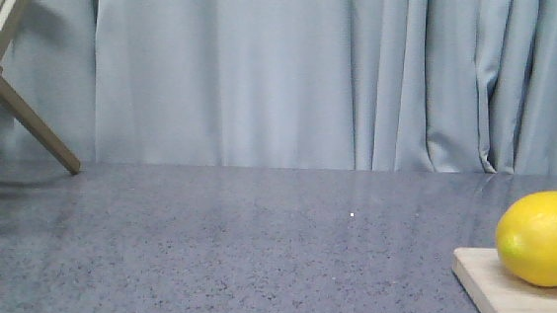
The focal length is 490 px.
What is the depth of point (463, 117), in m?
0.68
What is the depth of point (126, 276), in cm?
37.3
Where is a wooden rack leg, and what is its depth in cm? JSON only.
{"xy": [12, 101], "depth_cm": 50.7}
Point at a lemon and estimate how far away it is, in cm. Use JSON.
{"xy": [554, 234], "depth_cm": 30.5}
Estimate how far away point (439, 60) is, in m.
0.66
